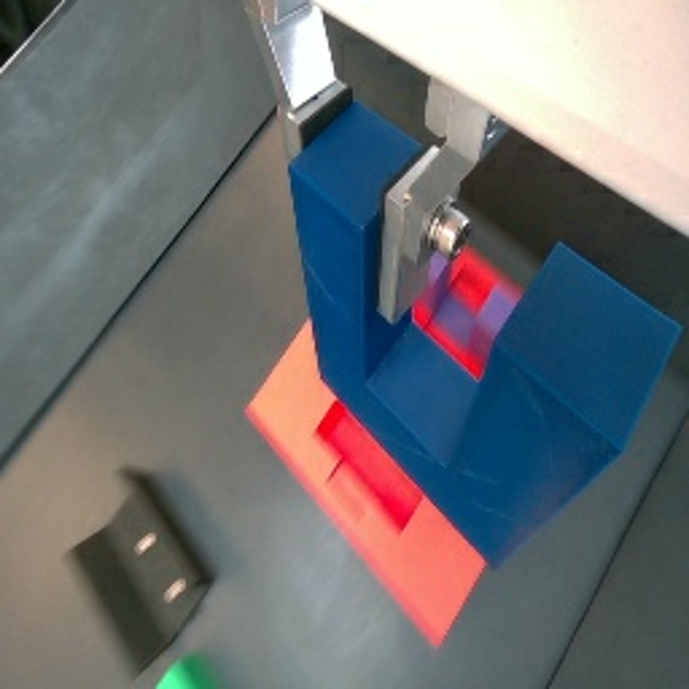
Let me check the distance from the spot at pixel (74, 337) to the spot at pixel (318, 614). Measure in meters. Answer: 0.375 meters
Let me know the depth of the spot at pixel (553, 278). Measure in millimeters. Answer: 100 millimeters
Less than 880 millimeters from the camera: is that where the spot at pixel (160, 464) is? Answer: yep
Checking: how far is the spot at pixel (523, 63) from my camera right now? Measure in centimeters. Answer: 6.2 centimeters
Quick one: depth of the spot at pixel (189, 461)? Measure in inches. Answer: 18.2 inches
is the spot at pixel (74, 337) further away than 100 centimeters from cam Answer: nope
